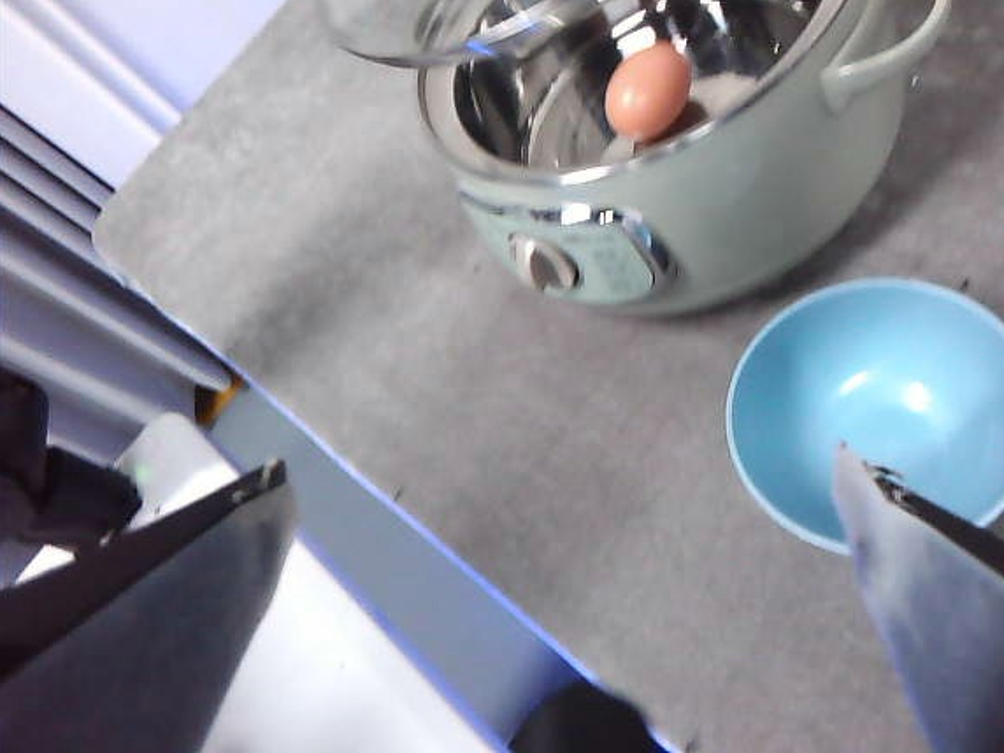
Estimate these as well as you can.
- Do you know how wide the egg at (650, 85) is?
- Approximately 2.1 inches.
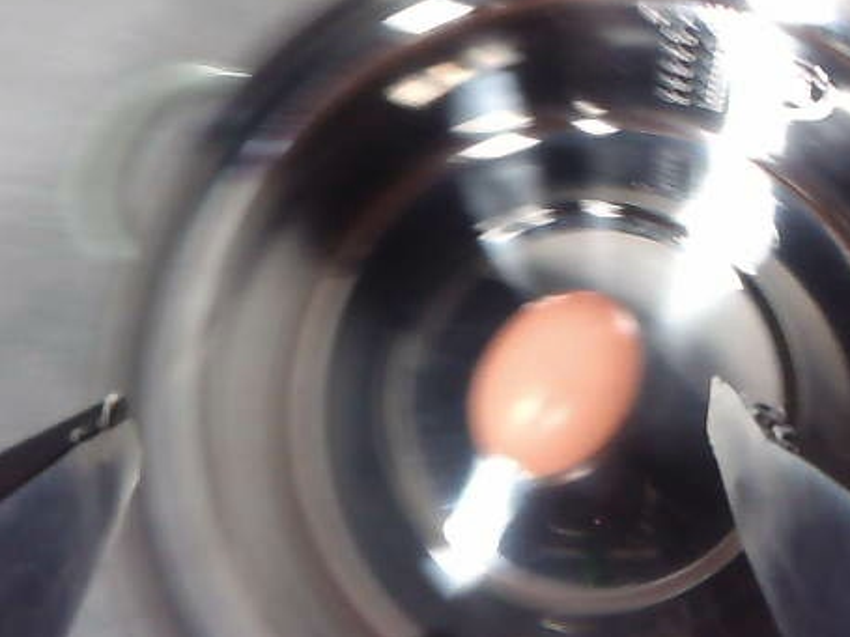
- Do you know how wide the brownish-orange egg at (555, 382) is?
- Approximately 1.7 inches.
